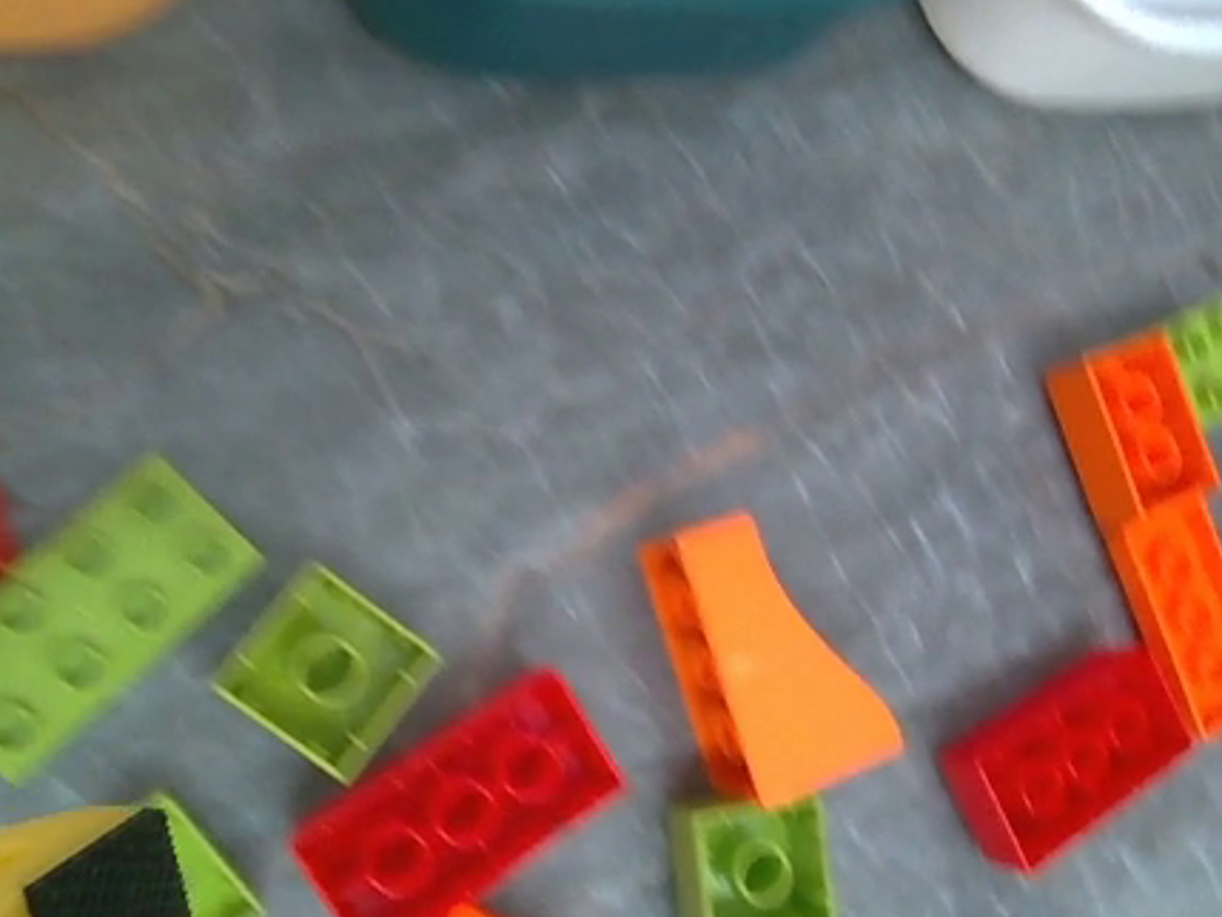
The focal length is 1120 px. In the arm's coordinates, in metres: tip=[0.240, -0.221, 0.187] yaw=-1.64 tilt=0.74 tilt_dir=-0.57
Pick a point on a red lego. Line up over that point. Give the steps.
Red lego: pixel (479, 795)
Where the gripper would land: (438, 747)
Offset right in the image ≈ 0.010 m
Offset up in the image ≈ -0.010 m
Image right, in the arm's axes = (cos(yaw), sin(yaw)) = (cos(-1.64), sin(-1.64)) = (-0.069, -0.998)
Image up, in the arm's axes = (-sin(yaw), cos(yaw)) = (0.998, -0.069)
Move = offset right × image right + offset up × image up = 0.010 × (-0.069, -0.998) + (-0.010) × (0.998, -0.069) = (-0.011, -0.009) m
New position = tip + move = (0.240, -0.221) + (-0.011, -0.009) = (0.229, -0.230) m
Distance to move = √((-0.011)² + (-0.009)²) = 0.014 m
Lined up to begin with (within 0.02 m)? 0.014 < 0.02, so yes
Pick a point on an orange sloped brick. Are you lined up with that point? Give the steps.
Orange sloped brick: pixel (790, 719)
Where the gripper would land: (438, 747)
Offset right in the image ≈ 0.076 m
Offset up in the image ≈ 0.004 m
Image right, in the arm's axes = (cos(yaw), sin(yaw)) = (cos(-1.64), sin(-1.64)) = (-0.069, -0.998)
Image up, in the arm's axes = (-sin(yaw), cos(yaw)) = (0.998, -0.069)
Move = offset right × image right + offset up × image up = 0.076 × (-0.069, -0.998) + 0.004 × (0.998, -0.069) = (-0.001, -0.076) m
New position = tip + move = (0.240, -0.221) + (-0.001, -0.076) = (0.239, -0.297) m
Distance to move = √((-0.001)² + (-0.076)²) = 0.076 m
Lined up (within 0.02 m)? 0.076 ≥ 0.02, so no
